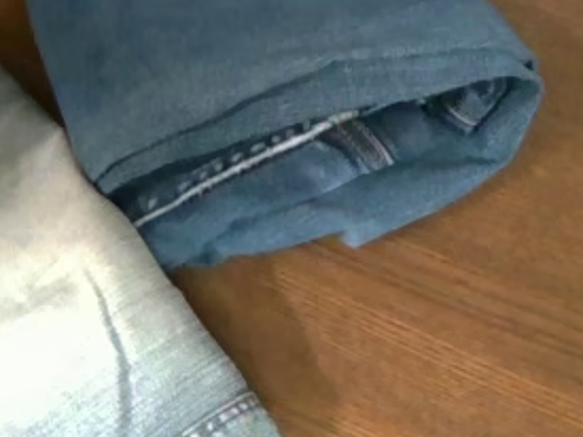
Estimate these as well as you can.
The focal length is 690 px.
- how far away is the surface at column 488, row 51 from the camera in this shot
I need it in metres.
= 0.269
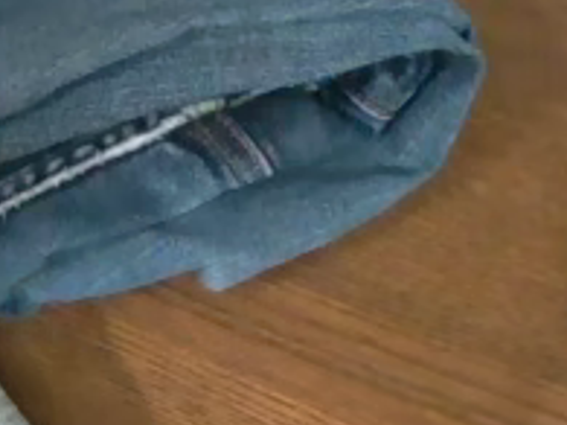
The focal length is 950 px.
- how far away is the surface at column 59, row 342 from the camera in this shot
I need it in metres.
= 0.295
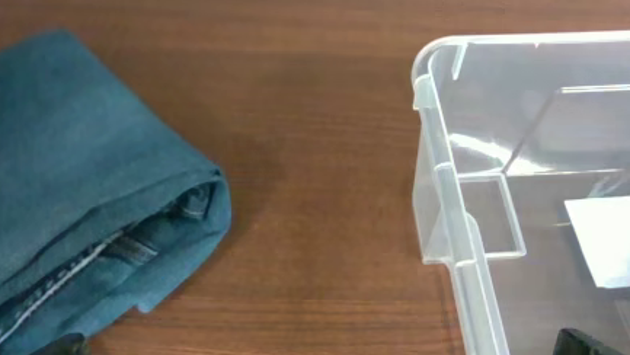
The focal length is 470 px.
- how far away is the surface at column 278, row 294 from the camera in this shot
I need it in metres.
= 0.335
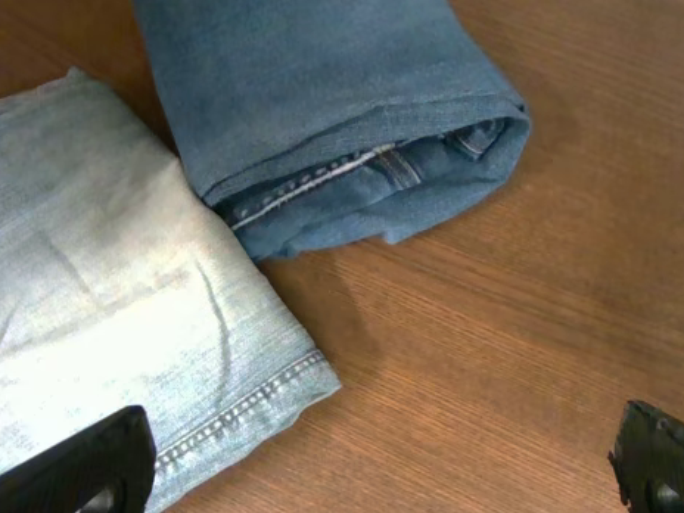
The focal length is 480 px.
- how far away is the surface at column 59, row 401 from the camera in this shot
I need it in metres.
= 0.247
